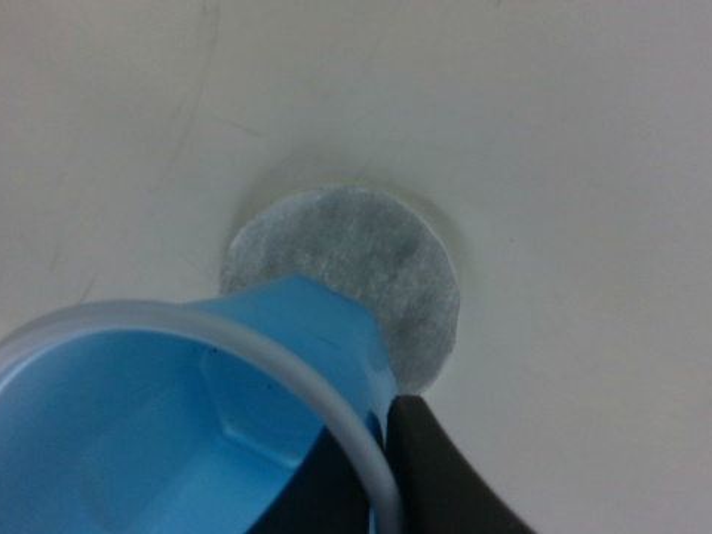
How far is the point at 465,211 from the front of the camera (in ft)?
0.767

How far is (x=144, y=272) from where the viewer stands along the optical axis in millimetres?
249

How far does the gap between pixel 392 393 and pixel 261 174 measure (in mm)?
92

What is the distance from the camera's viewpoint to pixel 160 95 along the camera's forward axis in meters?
0.242

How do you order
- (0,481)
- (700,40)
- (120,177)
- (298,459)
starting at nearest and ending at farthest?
(0,481), (298,459), (700,40), (120,177)

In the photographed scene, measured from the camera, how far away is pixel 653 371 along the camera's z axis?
9.17 inches

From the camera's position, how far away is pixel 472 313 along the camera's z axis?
9.35 inches

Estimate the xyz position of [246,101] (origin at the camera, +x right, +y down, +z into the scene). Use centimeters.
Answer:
(-3.9, -5.9, 23.9)

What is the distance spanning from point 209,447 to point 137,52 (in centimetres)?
14.8

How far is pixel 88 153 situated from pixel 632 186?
193mm

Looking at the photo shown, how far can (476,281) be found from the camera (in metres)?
0.236

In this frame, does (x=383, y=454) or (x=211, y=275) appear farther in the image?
(x=211, y=275)

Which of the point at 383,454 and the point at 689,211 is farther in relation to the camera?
the point at 689,211

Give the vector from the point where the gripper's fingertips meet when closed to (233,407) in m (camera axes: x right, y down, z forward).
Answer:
(-0.036, 0.005, 0.062)

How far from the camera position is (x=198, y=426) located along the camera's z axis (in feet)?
0.571

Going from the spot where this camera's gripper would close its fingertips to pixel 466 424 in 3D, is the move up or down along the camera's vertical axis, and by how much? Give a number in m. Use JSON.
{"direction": "down", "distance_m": 0.024}

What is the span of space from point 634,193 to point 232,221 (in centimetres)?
13.9

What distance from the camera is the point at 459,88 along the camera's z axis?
9.06 inches

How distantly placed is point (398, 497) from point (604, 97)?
0.574 feet

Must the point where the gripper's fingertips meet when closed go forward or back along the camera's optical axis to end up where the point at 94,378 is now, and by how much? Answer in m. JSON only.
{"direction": "forward", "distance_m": 0.035}

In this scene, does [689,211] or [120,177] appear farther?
[120,177]

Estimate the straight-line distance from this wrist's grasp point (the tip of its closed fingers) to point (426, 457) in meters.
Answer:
0.028

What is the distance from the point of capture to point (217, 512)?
0.537ft

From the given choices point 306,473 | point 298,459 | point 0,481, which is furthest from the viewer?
point 298,459

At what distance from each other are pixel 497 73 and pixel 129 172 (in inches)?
5.36

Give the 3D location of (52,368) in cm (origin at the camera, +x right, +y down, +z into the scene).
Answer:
(-6.8, 2.3, 14.8)

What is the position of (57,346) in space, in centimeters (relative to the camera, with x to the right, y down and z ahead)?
(-10.8, 2.9, 24.0)
